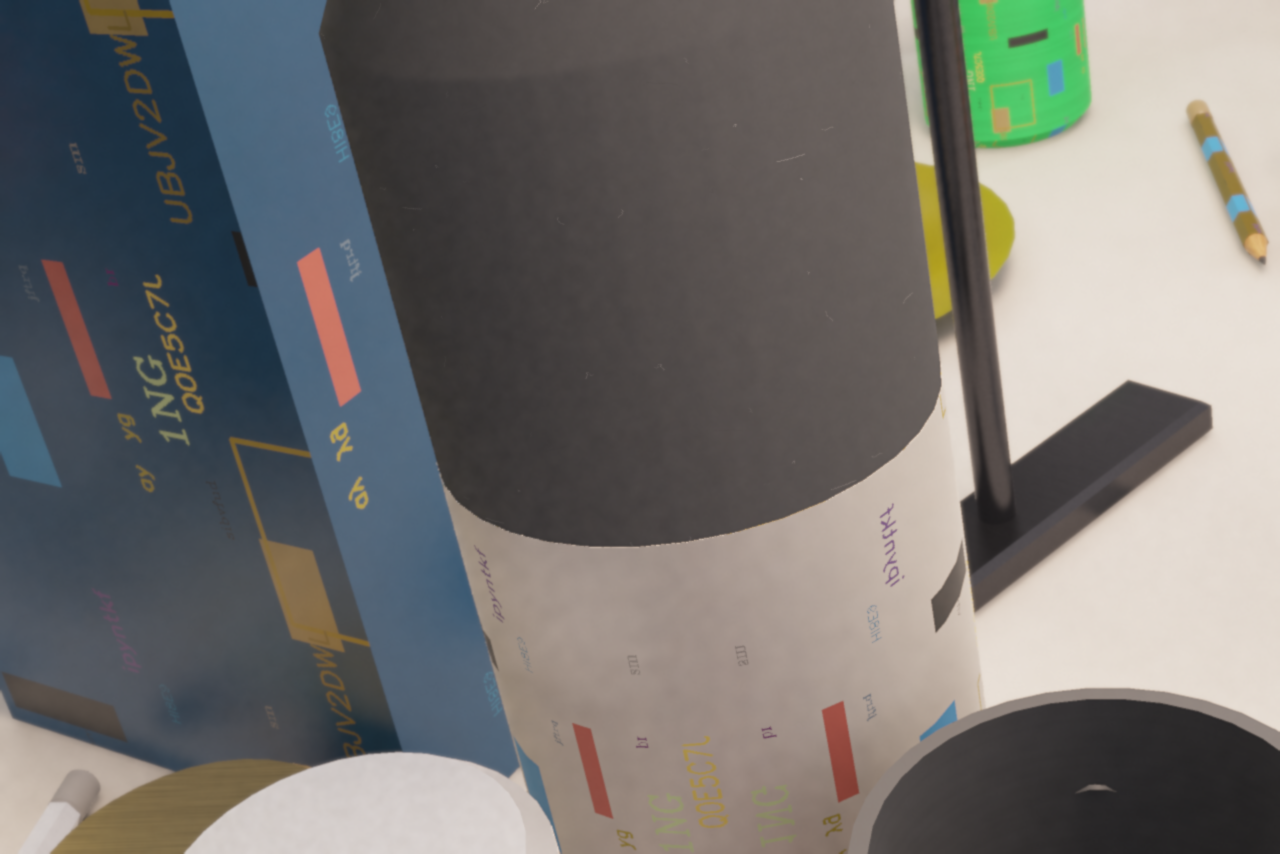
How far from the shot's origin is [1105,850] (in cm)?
34.0

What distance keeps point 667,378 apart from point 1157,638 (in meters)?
0.264

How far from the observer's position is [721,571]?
1.025ft

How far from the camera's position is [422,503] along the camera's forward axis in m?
0.473

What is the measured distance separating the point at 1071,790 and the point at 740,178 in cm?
12.2

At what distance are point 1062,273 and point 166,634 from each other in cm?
34.5

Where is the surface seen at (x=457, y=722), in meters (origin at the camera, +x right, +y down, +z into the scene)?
(-0.045, 0.072, 0.495)

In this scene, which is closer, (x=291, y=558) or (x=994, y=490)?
(x=291, y=558)

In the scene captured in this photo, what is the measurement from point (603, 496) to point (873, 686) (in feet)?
0.195

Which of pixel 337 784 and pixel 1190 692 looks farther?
pixel 1190 692

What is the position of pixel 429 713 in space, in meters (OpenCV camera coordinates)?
(-0.051, 0.069, 0.485)

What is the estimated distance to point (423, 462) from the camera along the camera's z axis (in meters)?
0.471

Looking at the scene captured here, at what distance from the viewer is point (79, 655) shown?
54.1 cm

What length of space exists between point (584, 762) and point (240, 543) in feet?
0.516

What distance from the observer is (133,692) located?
53.6 cm

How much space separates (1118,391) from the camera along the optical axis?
0.603m

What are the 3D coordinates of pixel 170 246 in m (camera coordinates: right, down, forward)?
(-0.100, -0.038, 0.428)

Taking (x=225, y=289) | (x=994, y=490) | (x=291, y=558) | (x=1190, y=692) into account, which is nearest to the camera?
(x=225, y=289)

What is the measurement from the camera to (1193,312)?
0.661 metres

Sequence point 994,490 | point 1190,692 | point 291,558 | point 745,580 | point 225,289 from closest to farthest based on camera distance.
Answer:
point 745,580 < point 225,289 < point 291,558 < point 1190,692 < point 994,490

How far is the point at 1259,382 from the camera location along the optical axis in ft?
2.020

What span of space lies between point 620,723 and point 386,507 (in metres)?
0.145

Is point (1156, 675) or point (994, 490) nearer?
point (1156, 675)
